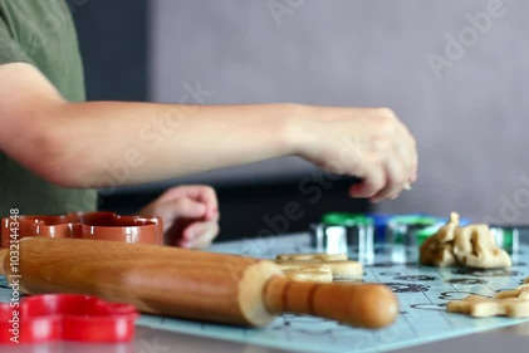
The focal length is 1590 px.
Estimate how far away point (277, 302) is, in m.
1.039
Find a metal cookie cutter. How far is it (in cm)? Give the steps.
Pixel: (344, 235)
Edges: (310, 228), (372, 241)
Size in the image = √((372 - 310)² + (241 - 228)²) = 63 px
True size ≈ 6.0 cm
Distance from the camera = focal length × true size / size in the image = 1590 × 6.0 / 63 = 151.4 cm
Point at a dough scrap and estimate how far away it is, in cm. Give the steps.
Pixel: (463, 246)
Edges: (422, 244), (508, 254)
Size in the image = √((508 - 422)² + (254 - 244)²) = 87 px
True size ≈ 7.3 cm
Distance from the camera = focal length × true size / size in the image = 1590 × 7.3 / 87 = 133.4 cm
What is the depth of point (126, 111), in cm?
117.4
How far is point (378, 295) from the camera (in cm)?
99.8
